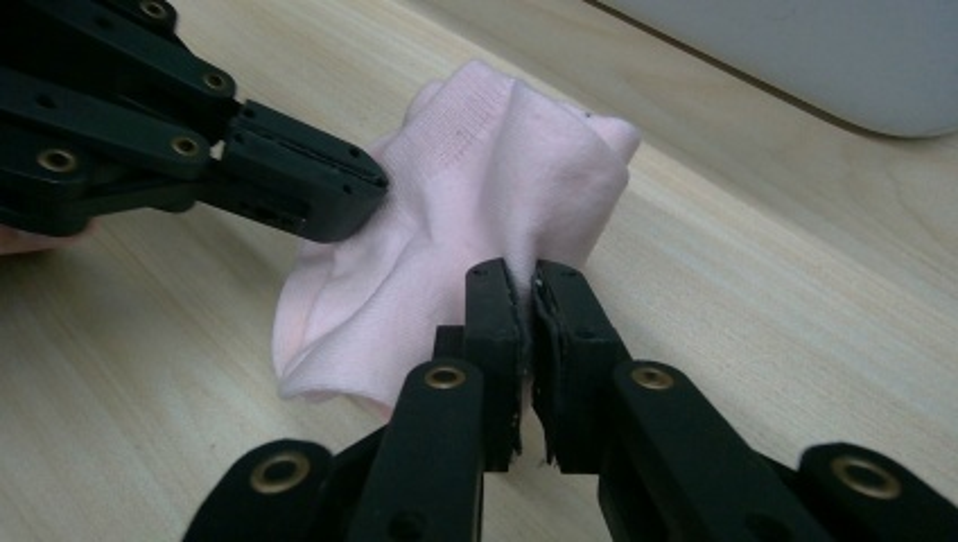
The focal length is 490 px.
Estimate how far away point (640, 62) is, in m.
0.181
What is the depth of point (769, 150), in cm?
16.1
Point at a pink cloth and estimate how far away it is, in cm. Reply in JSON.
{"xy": [504, 163], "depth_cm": 9.0}
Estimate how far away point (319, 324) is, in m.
0.110
